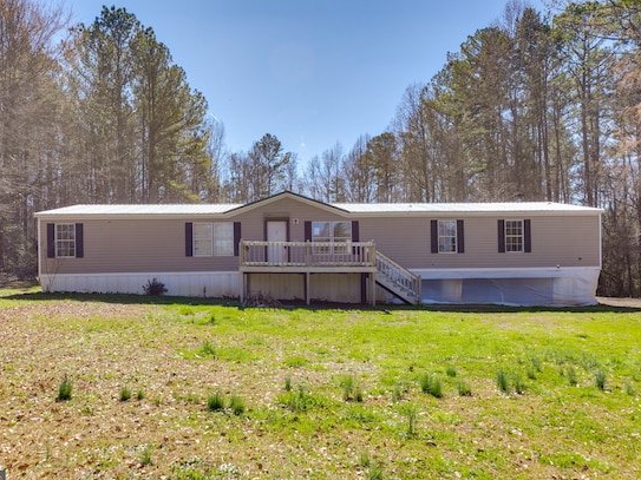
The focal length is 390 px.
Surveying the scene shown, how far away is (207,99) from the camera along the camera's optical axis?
26.6m

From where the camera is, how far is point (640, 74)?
1481 centimetres

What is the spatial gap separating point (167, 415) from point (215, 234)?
11.3m

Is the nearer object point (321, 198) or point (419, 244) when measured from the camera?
point (419, 244)

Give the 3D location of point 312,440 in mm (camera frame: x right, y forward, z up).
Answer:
(-79, 3619, -1869)

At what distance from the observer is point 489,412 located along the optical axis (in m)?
4.38

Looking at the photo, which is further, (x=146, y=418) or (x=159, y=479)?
(x=146, y=418)

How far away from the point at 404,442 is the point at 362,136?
32.7 meters

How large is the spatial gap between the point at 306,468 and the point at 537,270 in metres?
14.9

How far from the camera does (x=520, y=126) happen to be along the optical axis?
75.8ft

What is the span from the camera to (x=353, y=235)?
593 inches

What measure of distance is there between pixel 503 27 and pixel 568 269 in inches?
599

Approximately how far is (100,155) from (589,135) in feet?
91.3

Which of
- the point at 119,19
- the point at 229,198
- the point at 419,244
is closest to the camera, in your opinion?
the point at 419,244

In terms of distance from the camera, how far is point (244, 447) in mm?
3422

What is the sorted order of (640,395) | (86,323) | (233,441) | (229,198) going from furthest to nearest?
(229,198) → (86,323) → (640,395) → (233,441)

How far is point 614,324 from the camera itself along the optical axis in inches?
396

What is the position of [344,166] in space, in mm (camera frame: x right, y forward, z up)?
(2027, 34176, 6366)

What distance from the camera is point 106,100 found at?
2214 centimetres

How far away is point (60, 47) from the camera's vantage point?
63.4 ft

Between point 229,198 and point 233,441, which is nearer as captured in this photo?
point 233,441

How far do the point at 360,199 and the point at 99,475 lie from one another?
30.6 metres

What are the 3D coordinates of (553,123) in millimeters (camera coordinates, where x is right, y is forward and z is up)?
(13635, 23473, 6858)
